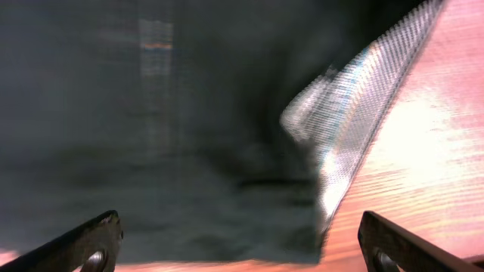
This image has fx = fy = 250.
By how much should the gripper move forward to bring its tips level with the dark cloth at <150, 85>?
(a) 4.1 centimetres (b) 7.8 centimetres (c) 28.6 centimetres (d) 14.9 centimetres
(b) 7.8 centimetres

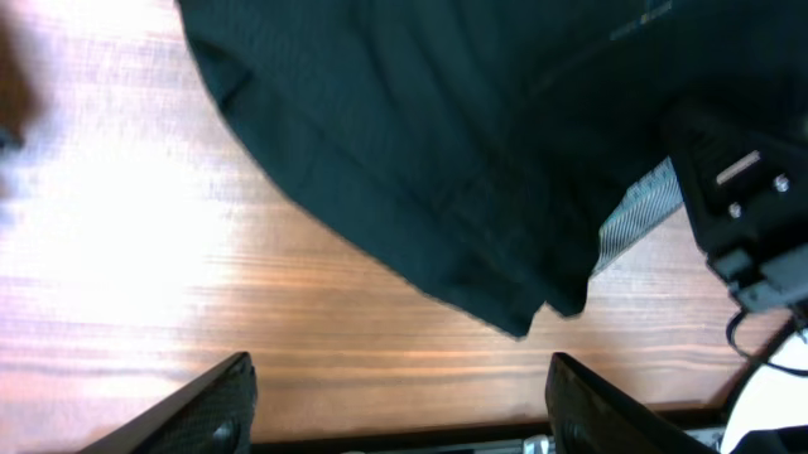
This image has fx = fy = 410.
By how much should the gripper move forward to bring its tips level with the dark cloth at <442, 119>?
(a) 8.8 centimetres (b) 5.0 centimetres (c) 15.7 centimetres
(c) 15.7 centimetres

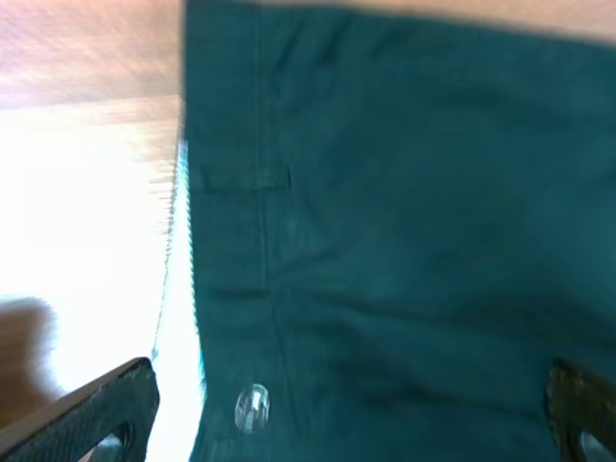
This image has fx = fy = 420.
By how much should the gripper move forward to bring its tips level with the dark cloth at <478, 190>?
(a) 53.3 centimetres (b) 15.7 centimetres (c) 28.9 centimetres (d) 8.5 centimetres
(b) 15.7 centimetres

